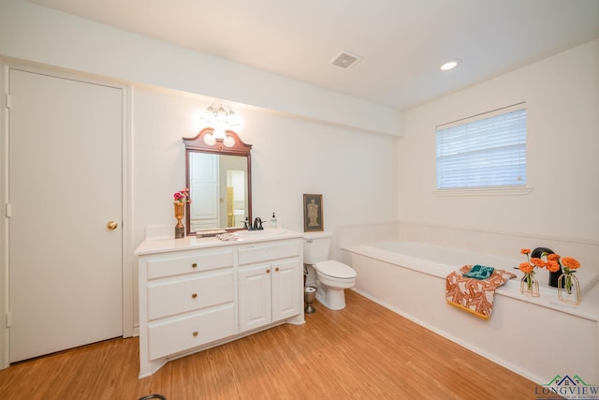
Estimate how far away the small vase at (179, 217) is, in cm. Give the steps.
Opposite edges: (179, 201), (180, 238)
True size ≈ 33.0 cm
Apparent size = √((180 − 179)² + (238 − 201)²) = 37 px
Focal length ≈ 220 px
Depth = focal length × true size / apparent size = 220 × 33.0 / 37 = 196.2 cm
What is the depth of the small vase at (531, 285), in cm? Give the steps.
Opposite edges: (532, 273), (532, 297)
True size ≈ 17.1 cm
Apparent size = 297 − 273 = 24 px
Depth = focal length × true size / apparent size = 220 × 17.1 / 24 = 156.8 cm
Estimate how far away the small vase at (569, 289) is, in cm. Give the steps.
Opposite edges: (571, 274), (571, 304)
True size ≈ 20.7 cm
Apparent size = 304 − 274 = 30 px
Depth = focal length × true size / apparent size = 220 × 20.7 / 30 = 151.8 cm
